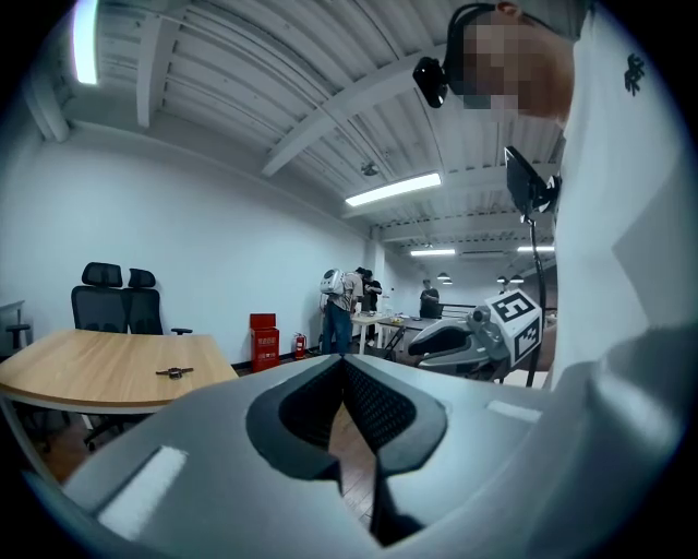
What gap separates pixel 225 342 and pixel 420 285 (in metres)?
3.917

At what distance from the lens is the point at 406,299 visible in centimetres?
394.9

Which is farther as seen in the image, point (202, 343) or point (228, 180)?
point (228, 180)

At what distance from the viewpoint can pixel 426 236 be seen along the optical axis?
273.4 centimetres

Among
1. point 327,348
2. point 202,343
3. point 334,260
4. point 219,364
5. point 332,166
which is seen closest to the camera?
point 219,364

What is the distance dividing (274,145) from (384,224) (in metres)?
2.322

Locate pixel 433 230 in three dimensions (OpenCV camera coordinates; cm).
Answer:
(150.2, -82.2, 265.0)

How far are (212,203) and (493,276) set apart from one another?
509.0 centimetres

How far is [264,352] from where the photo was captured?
4.853 ft

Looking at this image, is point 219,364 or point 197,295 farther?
point 197,295

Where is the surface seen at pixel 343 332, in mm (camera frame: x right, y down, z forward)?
(-61, 670, 1949)

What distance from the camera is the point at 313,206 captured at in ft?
6.780

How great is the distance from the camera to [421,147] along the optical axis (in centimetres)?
128.8

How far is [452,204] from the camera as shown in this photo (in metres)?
2.131

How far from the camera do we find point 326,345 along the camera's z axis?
1979 millimetres

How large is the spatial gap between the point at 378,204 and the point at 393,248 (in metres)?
1.832

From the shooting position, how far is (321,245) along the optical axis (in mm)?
2301

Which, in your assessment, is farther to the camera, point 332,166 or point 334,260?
point 334,260

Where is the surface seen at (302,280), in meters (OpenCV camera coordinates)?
(-0.586, 0.032, 2.084)

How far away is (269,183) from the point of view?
61.76 inches

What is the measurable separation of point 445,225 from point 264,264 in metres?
2.840

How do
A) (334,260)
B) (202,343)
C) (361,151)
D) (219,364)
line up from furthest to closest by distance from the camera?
1. (334,260)
2. (361,151)
3. (202,343)
4. (219,364)

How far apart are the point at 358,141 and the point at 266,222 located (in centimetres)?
126.7
